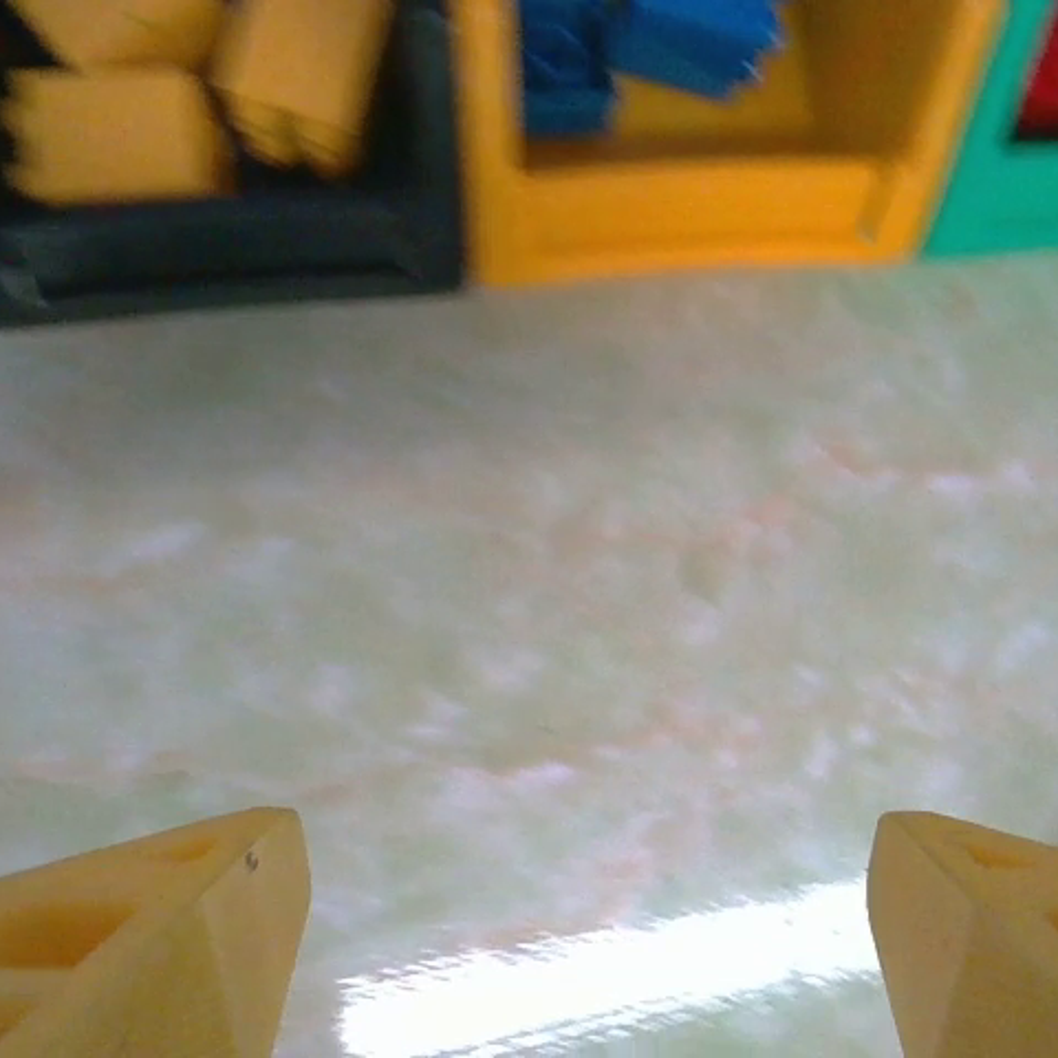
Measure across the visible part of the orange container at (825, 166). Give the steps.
Real span: about 12.2 cm
Opposite edges: (463, 142), (957, 142)
Span in pixels = 957 - 463 = 494 px
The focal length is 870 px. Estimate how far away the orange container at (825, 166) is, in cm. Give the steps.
Distance from the camera = focal length * real span / span in pixels = 870 * 12.2 / 494 = 21.5 cm
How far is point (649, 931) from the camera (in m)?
0.246
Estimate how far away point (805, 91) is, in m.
0.264
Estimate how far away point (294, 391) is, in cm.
24.2
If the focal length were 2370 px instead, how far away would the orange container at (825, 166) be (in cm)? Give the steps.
Distance from the camera = focal length * real span / span in pixels = 2370 * 12.2 / 494 = 58.5 cm
